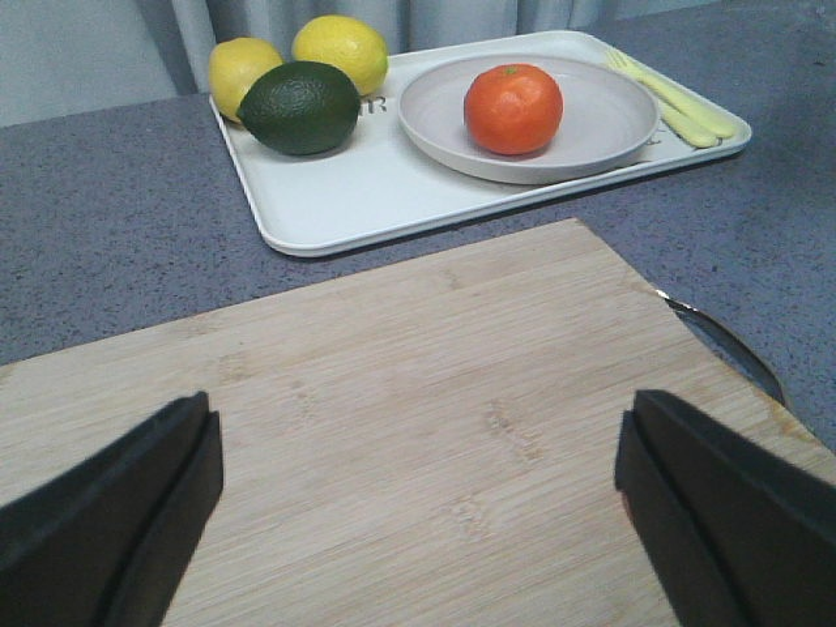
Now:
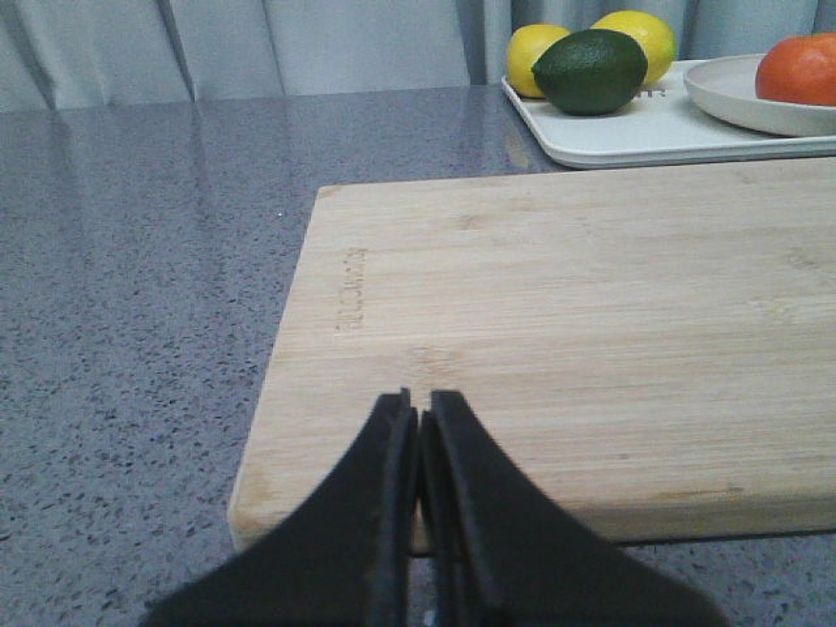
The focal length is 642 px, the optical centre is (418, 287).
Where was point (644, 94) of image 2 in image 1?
[365, 108]
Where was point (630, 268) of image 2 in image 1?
[345, 472]
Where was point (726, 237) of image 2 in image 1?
[435, 392]
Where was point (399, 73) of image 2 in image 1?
[83, 92]
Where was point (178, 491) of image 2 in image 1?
out of view
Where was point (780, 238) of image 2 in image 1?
[481, 385]
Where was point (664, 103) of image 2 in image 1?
[384, 124]
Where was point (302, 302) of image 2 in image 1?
out of view
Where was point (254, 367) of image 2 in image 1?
out of view
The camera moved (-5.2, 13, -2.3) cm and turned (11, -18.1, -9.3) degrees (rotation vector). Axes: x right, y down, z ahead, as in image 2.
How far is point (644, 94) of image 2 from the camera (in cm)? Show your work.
Same point in image 1: (365, 108)
Lens distortion: small
Corrected for the turn = (365, 108) rotated by (-11, 18.1, 9.3) degrees = (589, 243)
Shift in y = 243 - 94 = 149 px
Pixels from centre = 243 - 287 = -44 px
Depth = (focal length * move down - pixels from centre * move ahead) / shift = (642 * 13 - (-44) * (-2.3)) / 149 = (8346 - 101.2) / 149 = 8244.8 / 149 = 55.3 cm
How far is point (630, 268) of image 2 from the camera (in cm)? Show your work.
Same point in image 1: (345, 472)
Lens distortion: small
Corrected for the turn = (345, 472) rotated by (-11, 18.1, 9.3) degrees = (509, 619)
Shift in y = 619 - 268 = 351 px
Pixels from centre = 619 - 287 = 332 px
Depth = (focal length * move down - pixels from centre * move ahead) / shift = (642 * 13 - 332 * (-2.3)) / 351 = (8346 - (-763.6)) / 351 = 9109.6 / 351 = 26.0 cm
